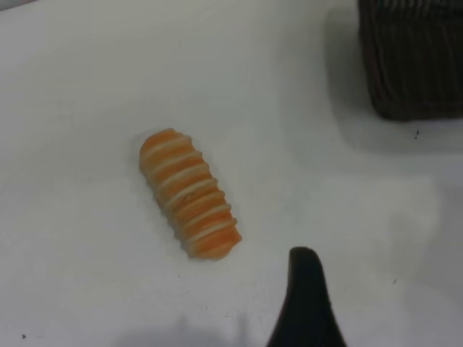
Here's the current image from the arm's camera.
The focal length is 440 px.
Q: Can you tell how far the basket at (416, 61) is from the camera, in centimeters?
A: 55.8 cm
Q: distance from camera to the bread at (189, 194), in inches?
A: 17.3 in
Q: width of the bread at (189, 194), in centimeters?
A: 6.5 cm
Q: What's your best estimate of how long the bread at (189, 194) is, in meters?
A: 0.147 m
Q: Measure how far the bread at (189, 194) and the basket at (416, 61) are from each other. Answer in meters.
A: 0.337 m
